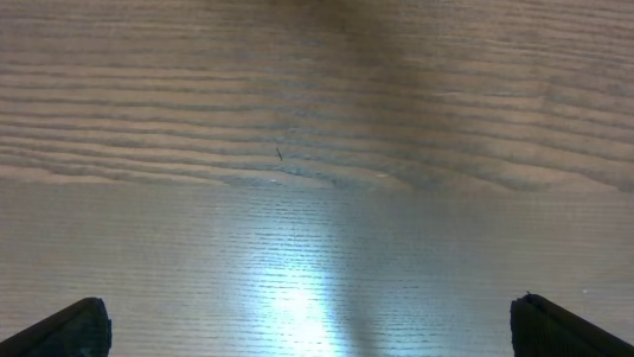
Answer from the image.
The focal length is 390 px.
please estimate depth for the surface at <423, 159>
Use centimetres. 28.5 centimetres.
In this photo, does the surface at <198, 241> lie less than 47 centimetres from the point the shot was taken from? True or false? True.
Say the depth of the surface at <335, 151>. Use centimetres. 28.2 centimetres.
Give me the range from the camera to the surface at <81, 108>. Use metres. 0.273 metres.
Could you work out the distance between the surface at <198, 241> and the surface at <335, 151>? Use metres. 0.123 metres.
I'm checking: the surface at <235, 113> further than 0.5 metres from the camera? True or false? False.
